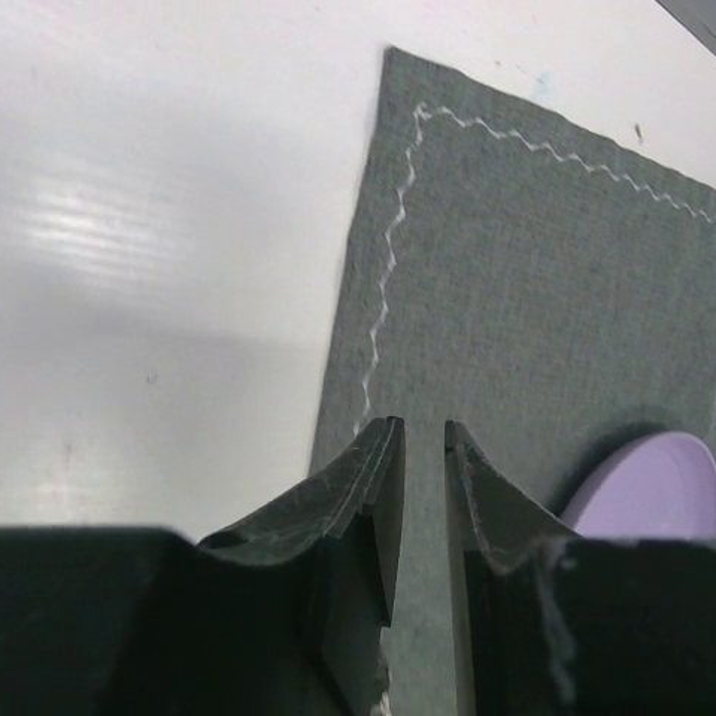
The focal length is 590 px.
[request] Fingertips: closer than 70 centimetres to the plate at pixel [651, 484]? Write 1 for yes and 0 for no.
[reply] 1
